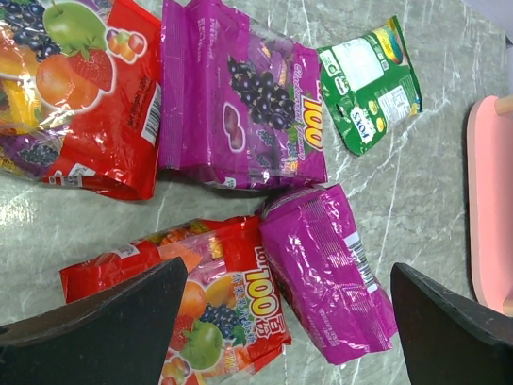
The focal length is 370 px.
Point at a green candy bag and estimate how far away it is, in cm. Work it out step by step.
Position in the image: (370, 85)
Edge pixels: (352, 39), (389, 128)
Span in pixels = √((389 - 352)² + (128 - 39)²) = 96 px
Physical span ≈ 11.9 cm
Distance = focal length × physical span / span in pixels = 370 × 11.9 / 96 = 45.9 cm
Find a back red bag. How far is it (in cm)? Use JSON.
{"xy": [80, 91], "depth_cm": 23.4}
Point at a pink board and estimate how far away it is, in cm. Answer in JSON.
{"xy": [493, 138], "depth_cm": 64.8}
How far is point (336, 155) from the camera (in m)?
0.456
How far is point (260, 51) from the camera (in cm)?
32.7
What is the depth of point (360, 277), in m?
0.275
